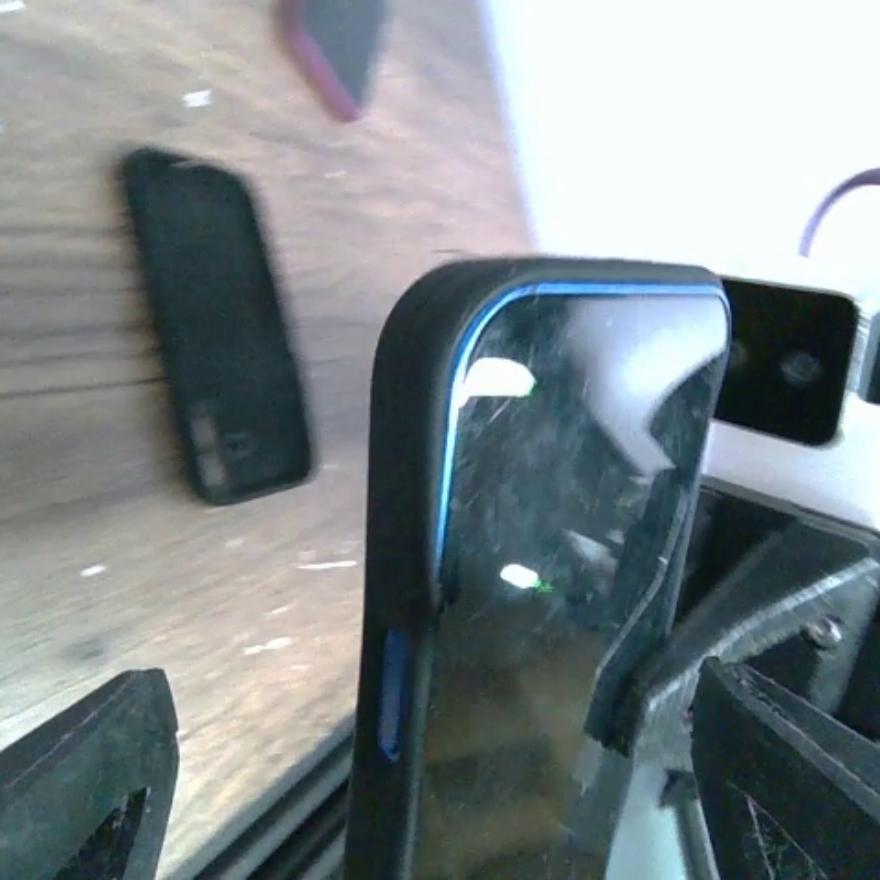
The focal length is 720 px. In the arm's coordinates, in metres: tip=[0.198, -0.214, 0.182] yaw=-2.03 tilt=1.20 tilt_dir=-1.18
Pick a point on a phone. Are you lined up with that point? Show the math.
Phone: at (569, 552)
Where the gripper would land if lowered straight down: (424, 708)
Error right in the picture ≈ 0.016 m
Error up in the picture ≈ 0.022 m
Picture right, in the arm's axes = (cos(yaw), sin(yaw)) = (cos(-2.03), sin(-2.03)) = (-0.443, -0.896)
Picture up, in the arm's axes = (-sin(yaw), cos(yaw)) = (0.896, -0.443)
Move = error right * picture right + error up * picture up = 0.016 * (-0.443, -0.896) + 0.022 * (0.896, -0.443) = (0.013, -0.024) m
New position = tip + move = (0.198, -0.214) + (0.013, -0.024) = (0.211, -0.238) m
Distance to move = sqrt(0.013^2 + (-0.024)^2) = 0.027 m
Lined up (within 0.02 m)? 0.027 >= 0.02, so no
